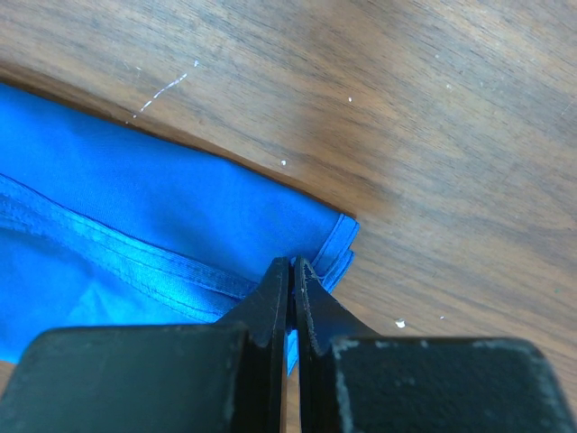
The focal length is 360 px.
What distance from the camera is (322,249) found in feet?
0.54

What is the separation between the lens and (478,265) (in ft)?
0.54

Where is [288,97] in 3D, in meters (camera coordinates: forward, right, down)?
(0.141, -0.003, -0.049)

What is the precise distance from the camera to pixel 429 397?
3.0cm

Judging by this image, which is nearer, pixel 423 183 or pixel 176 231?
pixel 423 183

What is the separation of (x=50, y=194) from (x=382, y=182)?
155mm

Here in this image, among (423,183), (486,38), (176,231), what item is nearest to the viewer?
(486,38)

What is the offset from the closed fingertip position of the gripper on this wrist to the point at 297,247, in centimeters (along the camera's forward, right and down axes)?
(1.5, 0.2, -0.6)

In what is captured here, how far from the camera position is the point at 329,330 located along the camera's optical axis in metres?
0.08

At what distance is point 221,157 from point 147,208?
0.145 ft

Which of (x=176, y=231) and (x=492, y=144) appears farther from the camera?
(x=176, y=231)

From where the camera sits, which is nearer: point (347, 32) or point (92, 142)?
point (347, 32)

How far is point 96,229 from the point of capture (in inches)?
6.75

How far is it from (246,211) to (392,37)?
9.2cm

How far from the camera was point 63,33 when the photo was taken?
0.14 meters

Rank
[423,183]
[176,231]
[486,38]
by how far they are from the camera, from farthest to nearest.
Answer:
1. [176,231]
2. [423,183]
3. [486,38]

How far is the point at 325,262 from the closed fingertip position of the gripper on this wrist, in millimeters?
21

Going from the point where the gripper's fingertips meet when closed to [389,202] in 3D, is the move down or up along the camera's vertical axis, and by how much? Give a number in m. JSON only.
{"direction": "up", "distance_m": 0.027}

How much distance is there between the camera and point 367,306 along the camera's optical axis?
185 mm

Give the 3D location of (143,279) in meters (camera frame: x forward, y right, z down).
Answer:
(0.184, -0.079, 0.030)

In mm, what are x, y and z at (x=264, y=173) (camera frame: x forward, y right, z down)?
(158, -14, -22)

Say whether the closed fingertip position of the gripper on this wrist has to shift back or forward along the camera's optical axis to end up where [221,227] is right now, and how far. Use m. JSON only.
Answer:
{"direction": "forward", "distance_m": 0.019}

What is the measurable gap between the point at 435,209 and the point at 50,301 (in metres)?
0.23

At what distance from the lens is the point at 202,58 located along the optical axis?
13.8 centimetres

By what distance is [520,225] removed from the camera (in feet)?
0.50

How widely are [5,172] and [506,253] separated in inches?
9.29

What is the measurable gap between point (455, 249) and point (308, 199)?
71mm
